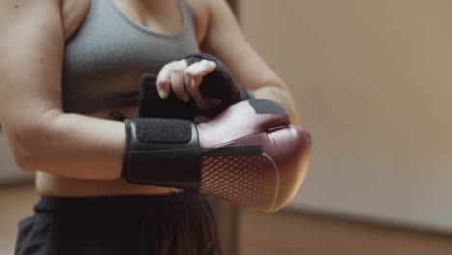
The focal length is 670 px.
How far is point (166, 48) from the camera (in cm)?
112.6
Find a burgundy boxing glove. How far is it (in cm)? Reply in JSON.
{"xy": [221, 154], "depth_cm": 101.2}
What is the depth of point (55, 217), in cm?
110.8
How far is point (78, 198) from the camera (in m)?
1.115
